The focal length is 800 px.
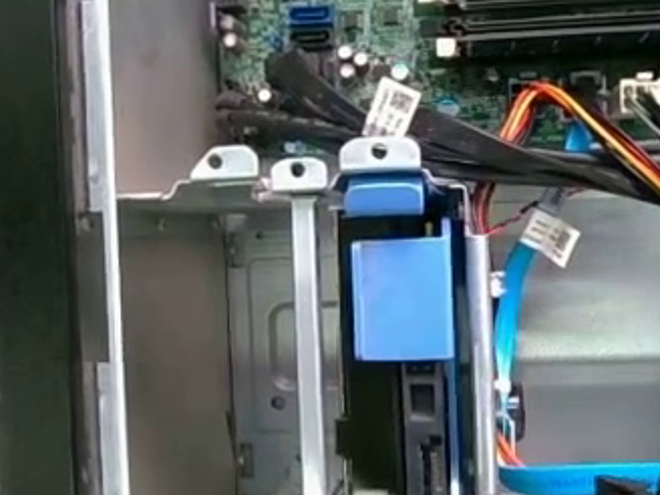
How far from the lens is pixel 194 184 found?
0.18 meters

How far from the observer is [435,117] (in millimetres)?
239

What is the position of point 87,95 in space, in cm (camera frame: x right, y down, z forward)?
(-5.1, -3.2, 17.0)

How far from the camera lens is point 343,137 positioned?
254 mm

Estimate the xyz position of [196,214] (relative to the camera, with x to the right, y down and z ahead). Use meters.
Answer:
(-0.049, -0.012, 0.297)

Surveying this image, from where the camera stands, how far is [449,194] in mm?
180

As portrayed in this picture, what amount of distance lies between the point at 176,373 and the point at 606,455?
0.17 m

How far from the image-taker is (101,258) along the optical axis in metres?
0.17

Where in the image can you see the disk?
(407, 357)

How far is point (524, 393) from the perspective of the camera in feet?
1.05

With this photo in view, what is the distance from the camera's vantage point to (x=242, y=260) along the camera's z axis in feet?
1.10

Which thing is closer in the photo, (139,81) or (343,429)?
(343,429)

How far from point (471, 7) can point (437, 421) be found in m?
0.18

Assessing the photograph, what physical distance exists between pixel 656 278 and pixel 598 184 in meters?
0.09

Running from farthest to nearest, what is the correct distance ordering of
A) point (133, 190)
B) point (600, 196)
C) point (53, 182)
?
point (600, 196), point (133, 190), point (53, 182)

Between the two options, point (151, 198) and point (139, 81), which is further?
point (139, 81)

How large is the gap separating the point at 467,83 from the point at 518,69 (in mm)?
20

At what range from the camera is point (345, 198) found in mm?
169
